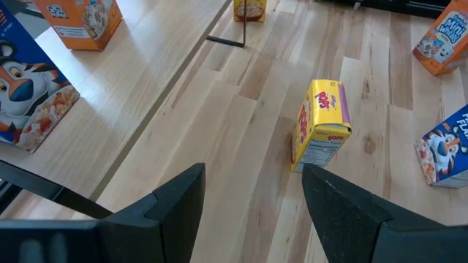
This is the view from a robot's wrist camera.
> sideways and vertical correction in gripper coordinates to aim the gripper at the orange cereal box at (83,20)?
0.171 m left, 0.083 m up
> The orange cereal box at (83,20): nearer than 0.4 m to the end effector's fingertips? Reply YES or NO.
YES
